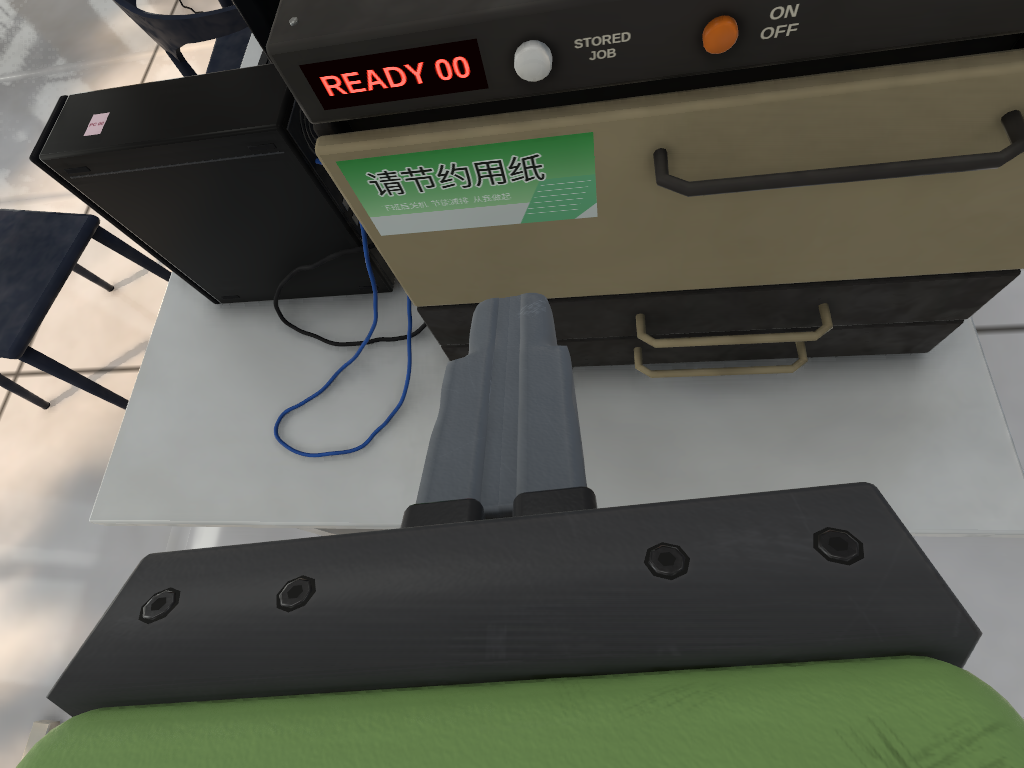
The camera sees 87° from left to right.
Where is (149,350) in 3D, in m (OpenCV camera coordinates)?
(-0.540, -0.050, 0.810)

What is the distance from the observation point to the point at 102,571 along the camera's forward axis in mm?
1510

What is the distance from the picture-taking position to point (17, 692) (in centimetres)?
141.7

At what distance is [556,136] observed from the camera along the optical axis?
34.6 cm

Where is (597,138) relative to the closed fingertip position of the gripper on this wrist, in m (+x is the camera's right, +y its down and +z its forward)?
(0.053, -0.144, 0.194)

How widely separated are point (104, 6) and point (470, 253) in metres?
3.511

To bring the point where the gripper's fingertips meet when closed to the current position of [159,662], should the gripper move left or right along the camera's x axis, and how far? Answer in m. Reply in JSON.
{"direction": "left", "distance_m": 0.041}

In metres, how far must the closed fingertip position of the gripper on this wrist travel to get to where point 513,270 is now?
0.342

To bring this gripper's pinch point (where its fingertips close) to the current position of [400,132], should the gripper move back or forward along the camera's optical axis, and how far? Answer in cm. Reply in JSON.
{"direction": "forward", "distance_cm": 20.5}

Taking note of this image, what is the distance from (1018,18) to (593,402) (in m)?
0.459

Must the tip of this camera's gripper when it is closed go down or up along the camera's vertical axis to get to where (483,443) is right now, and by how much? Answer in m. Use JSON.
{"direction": "down", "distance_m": 0.023}

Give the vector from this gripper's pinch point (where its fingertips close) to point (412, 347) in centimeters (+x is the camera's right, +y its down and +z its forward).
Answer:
(-13.6, -3.7, 57.8)

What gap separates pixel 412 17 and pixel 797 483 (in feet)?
1.802

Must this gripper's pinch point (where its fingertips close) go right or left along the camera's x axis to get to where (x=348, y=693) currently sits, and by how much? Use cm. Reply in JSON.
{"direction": "left", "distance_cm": 1.9}

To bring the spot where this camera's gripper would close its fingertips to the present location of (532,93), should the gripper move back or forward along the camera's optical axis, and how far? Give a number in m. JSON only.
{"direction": "forward", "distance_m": 0.186}

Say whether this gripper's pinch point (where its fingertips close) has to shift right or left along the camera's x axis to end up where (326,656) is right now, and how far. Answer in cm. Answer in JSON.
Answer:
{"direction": "left", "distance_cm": 2.1}

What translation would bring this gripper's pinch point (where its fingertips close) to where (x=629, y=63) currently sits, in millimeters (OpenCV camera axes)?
(67, -175, 165)

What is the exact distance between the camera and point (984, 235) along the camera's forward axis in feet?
1.370

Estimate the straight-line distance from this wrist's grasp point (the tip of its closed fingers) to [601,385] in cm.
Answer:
52.0

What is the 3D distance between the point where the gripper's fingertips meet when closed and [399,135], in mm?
264
